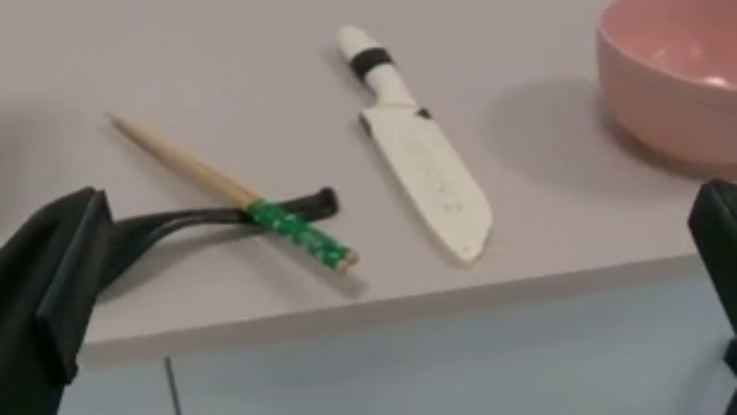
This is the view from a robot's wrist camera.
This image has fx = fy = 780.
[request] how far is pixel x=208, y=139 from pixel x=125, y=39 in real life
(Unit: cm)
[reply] 18.3 centimeters
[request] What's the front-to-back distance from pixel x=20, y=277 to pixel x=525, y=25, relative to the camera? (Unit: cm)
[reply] 56.6 centimeters
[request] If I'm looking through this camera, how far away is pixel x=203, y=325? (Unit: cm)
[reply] 37.4 centimeters
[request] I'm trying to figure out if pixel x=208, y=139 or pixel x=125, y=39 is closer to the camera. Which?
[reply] pixel x=208, y=139
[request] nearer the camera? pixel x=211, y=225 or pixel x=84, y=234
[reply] pixel x=84, y=234
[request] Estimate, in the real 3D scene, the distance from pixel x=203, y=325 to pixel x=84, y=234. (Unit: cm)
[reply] 26.6 centimeters
